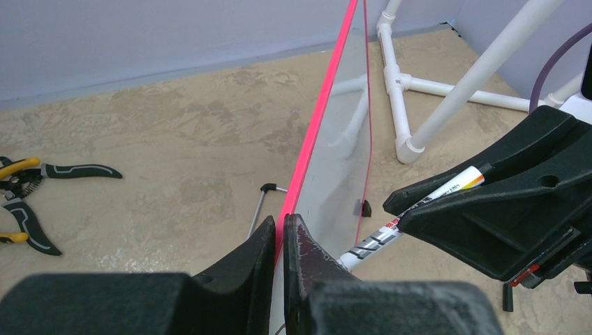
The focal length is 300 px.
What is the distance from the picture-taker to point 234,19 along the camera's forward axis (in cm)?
55.5

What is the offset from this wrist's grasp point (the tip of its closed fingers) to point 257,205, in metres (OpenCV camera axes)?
(-0.056, 0.028, 0.297)

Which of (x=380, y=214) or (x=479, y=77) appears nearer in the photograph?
(x=479, y=77)

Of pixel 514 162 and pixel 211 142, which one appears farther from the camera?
pixel 211 142

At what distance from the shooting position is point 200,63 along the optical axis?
58.9cm

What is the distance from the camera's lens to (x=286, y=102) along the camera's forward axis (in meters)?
0.564

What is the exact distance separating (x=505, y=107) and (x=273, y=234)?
0.744 m

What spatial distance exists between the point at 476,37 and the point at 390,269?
0.729 m

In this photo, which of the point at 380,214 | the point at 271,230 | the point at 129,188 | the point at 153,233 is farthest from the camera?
the point at 380,214

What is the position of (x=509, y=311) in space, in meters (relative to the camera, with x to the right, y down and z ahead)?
(0.302, 0.204, 0.428)

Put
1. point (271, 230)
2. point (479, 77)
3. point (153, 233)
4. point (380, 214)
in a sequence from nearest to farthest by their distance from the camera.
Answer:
1. point (271, 230)
2. point (479, 77)
3. point (153, 233)
4. point (380, 214)

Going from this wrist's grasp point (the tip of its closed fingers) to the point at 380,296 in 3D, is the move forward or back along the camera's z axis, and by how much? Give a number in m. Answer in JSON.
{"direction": "back", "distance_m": 0.116}

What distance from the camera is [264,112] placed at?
542mm

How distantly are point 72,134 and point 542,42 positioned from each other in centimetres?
96.4

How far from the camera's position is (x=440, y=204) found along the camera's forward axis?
0.526 feet

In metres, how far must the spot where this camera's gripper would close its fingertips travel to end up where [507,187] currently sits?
0.121

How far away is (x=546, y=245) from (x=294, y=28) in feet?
1.961

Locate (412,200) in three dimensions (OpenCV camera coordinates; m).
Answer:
(0.064, 0.017, 0.172)

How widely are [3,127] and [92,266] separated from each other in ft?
0.885

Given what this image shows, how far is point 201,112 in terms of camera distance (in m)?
0.517

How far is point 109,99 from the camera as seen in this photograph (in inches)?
19.63

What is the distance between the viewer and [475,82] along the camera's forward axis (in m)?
0.373

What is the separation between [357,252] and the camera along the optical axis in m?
0.169

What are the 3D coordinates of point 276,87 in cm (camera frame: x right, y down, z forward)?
(-4.7, -16.0, 58.0)

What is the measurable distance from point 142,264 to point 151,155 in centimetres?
16.6

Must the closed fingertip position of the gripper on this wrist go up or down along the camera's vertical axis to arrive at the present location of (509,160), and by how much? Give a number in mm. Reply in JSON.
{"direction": "up", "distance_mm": 30}

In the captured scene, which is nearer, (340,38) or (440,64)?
(340,38)
